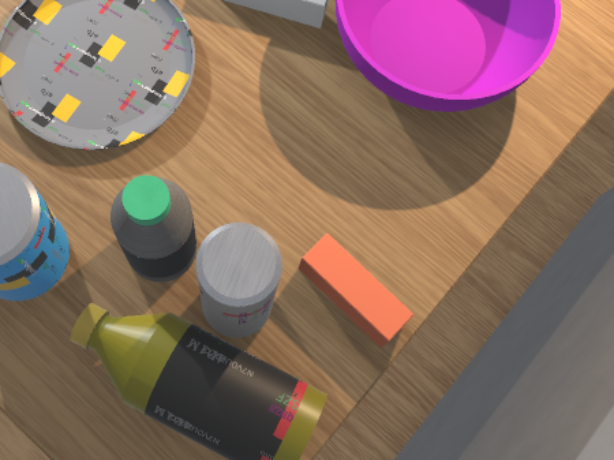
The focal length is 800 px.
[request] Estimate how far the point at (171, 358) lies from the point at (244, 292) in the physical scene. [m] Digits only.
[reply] 0.086
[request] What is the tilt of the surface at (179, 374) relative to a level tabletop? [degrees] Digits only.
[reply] 5
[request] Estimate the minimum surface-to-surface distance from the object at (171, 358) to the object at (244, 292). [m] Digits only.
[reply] 0.007
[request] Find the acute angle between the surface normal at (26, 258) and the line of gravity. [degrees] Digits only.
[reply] 90
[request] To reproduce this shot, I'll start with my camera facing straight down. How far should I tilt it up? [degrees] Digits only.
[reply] 17
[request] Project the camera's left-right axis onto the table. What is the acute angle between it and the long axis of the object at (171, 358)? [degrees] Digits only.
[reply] 26
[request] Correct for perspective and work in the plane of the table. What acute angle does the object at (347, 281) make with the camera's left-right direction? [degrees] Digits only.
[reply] 44
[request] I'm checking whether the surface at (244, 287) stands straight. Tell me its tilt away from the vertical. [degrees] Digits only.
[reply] 90
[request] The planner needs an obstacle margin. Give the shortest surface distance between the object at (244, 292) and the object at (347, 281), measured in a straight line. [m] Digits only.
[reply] 0.029
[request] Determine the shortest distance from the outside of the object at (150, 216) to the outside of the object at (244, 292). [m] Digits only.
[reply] 0.020
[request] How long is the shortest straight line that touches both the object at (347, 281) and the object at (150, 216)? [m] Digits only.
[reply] 0.080
